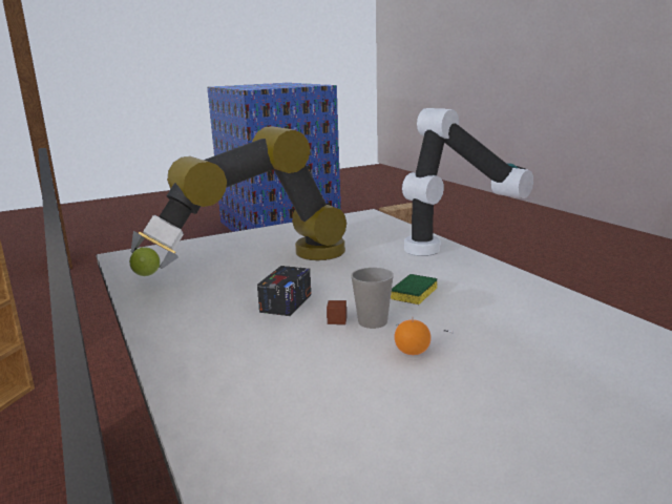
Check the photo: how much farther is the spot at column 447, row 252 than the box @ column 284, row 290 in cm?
37.8
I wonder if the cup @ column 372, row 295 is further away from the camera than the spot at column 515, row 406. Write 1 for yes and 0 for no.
1
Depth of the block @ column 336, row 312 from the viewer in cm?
118.1
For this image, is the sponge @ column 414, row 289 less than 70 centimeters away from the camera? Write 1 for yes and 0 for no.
0
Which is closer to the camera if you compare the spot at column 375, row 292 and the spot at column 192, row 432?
spot at column 192, row 432
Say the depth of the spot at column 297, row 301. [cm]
126.8
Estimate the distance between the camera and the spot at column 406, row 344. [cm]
103.1
